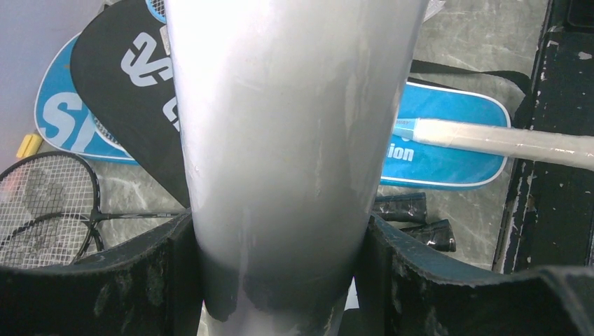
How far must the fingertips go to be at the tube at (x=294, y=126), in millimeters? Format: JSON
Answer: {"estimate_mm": 88}
